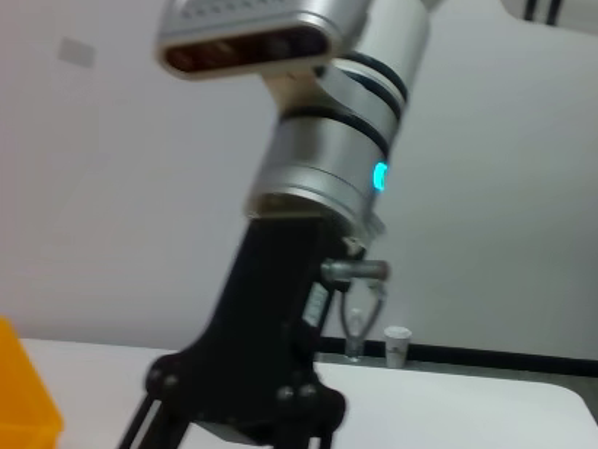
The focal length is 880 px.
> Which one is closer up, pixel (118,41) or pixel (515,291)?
pixel (118,41)
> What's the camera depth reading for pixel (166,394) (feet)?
1.2
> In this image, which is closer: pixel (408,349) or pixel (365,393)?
pixel (365,393)
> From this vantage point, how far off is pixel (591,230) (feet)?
8.6
